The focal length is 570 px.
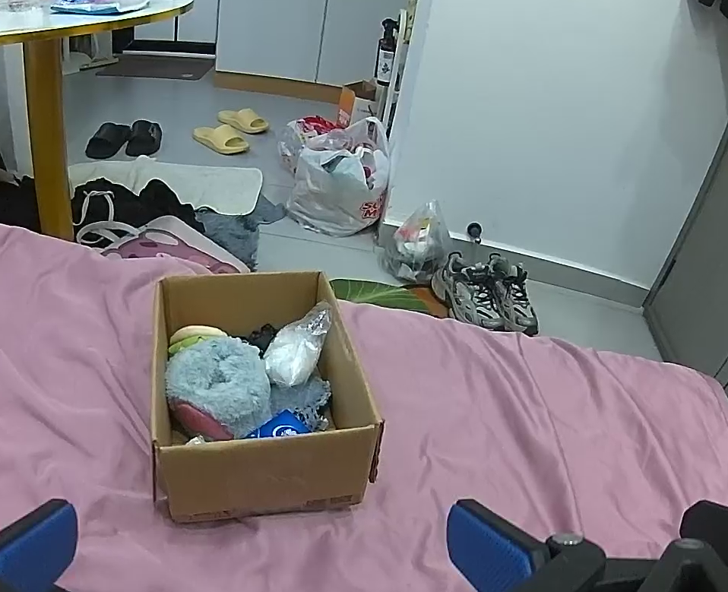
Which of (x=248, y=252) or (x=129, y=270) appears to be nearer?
(x=129, y=270)

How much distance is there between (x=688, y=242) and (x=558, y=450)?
4.256 ft

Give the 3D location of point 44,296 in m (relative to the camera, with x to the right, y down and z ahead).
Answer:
(-0.336, -0.007, 0.530)

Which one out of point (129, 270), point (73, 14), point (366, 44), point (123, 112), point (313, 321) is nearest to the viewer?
point (313, 321)

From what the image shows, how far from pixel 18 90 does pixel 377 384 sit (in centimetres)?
150.0

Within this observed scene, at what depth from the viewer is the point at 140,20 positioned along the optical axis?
708mm

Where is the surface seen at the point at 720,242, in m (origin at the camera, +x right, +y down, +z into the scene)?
(0.990, -0.176, 1.321)

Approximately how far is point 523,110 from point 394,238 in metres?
0.493

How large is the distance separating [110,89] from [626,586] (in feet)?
9.094

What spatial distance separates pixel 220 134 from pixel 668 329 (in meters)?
1.615

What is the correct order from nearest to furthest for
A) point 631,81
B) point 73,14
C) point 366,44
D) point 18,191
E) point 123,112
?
point 73,14, point 18,191, point 631,81, point 123,112, point 366,44

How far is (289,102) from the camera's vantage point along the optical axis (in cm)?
240.9

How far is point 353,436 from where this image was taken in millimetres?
357

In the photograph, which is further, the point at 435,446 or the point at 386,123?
the point at 386,123

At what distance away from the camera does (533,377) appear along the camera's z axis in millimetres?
588

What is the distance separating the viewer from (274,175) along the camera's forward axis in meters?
1.813

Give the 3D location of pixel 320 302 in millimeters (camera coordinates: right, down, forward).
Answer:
(-37, 6, 475)

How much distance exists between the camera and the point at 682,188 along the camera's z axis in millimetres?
1435

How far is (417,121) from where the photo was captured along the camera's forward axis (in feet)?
4.644

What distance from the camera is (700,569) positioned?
0.259 feet

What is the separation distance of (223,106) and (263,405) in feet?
7.042

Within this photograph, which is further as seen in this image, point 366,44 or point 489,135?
point 366,44

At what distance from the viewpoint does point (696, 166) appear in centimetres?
138.8
